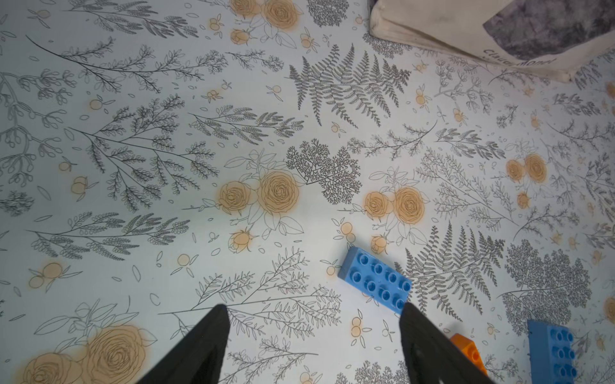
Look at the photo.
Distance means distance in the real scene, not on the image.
Measure how far the spot at pixel (x=479, y=102) and the spot at pixel (x=533, y=145) are from each other. 103 mm.
distance from camera to the spot at pixel (x=479, y=102)? 297 mm.
Ranking the spot at pixel (x=351, y=371) and the spot at pixel (x=280, y=22) by distance from the camera, which comes out farther? The spot at pixel (x=280, y=22).
Could you check which is nearer to the camera, the spot at pixel (x=223, y=97) or the spot at pixel (x=535, y=192)? The spot at pixel (x=223, y=97).
At what distance from the camera does the spot at pixel (x=528, y=203) appear? 288 mm.
Taking 200 mm as the threshold, is the spot at pixel (x=533, y=145) beyond it from the camera? Yes.
